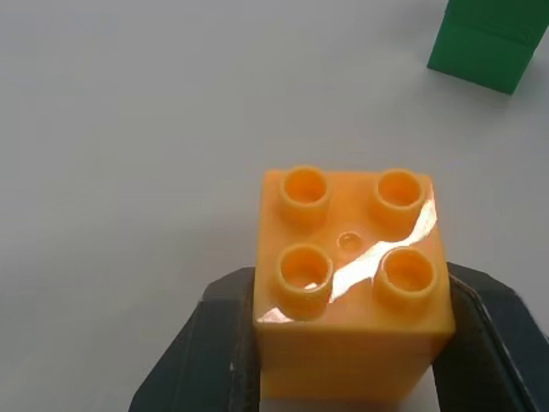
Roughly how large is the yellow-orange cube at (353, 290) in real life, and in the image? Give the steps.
Real size ≈ 4.4 cm
Opposite edges: (351, 399), (357, 172)
Size in pixels = √((357 − 351)² + (399 − 172)²) = 227 px
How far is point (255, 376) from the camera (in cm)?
8.2
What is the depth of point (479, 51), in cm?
17.0
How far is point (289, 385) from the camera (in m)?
0.099
